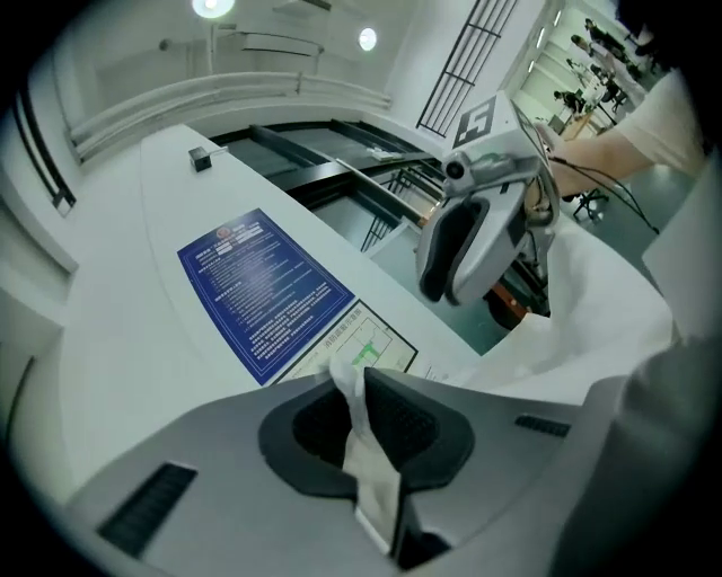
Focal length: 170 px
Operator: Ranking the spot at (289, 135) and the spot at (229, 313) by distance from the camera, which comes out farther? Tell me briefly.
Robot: Probably the spot at (289, 135).
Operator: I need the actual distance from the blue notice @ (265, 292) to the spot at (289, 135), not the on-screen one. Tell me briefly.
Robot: It's about 301.1 centimetres.
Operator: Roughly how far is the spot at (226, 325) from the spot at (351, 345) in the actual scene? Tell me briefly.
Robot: Roughly 28.9 centimetres.
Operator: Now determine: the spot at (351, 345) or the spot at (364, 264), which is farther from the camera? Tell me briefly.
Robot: The spot at (364, 264) is the farther one.
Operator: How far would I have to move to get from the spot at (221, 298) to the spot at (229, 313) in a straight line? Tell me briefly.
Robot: About 4.8 centimetres, straight-line.
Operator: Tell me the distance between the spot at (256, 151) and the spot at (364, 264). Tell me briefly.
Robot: Best guess: 234.1 centimetres.
